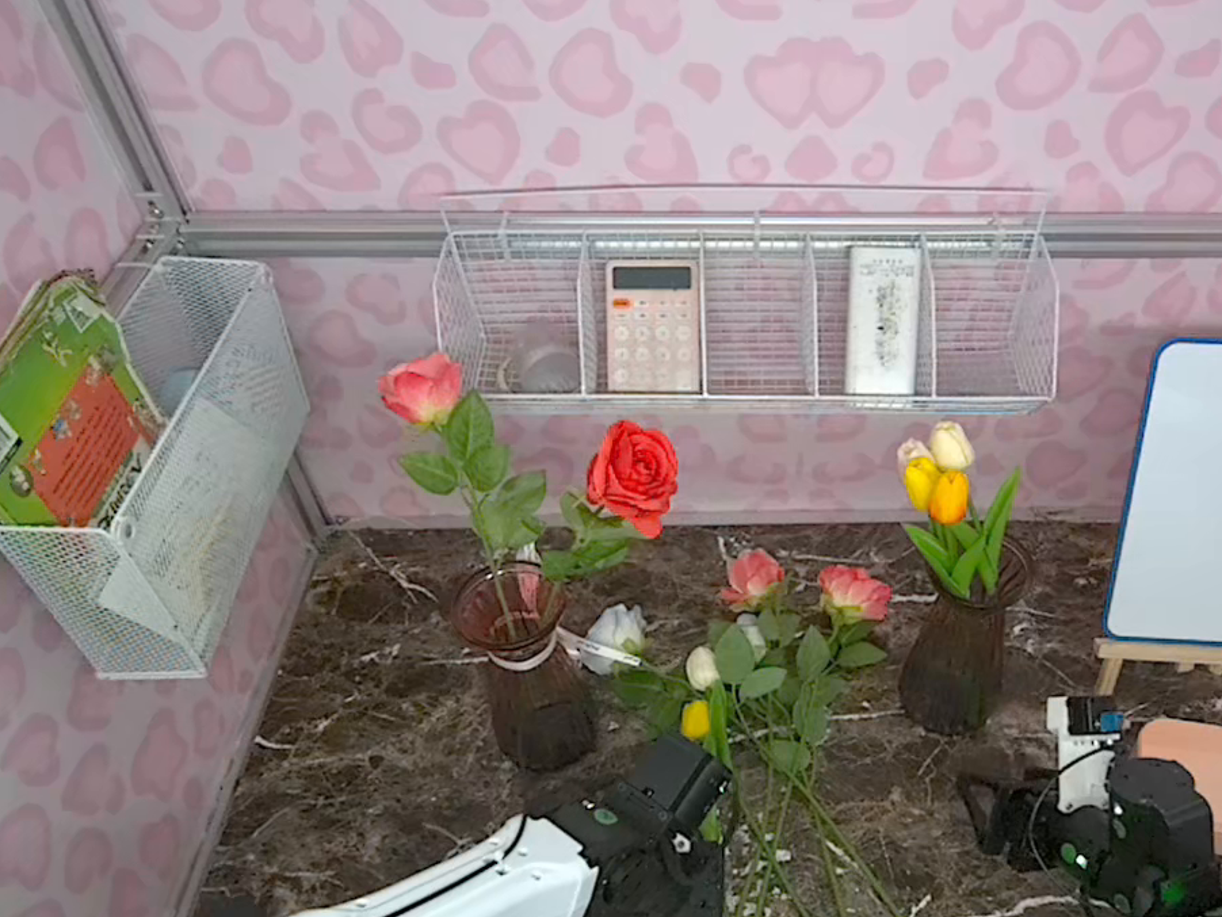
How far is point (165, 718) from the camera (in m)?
0.985
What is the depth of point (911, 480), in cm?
84.0
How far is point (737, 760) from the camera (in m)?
1.014
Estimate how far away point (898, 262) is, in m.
0.928
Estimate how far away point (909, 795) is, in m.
0.993
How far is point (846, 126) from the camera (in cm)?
92.4
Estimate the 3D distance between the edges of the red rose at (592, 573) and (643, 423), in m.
0.159
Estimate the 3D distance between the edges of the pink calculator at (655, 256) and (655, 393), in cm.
13.0
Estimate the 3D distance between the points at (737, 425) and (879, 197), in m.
0.305
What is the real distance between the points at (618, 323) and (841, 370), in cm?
21.7
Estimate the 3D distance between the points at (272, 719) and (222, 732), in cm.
7.1
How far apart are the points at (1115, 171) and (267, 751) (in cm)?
100.8
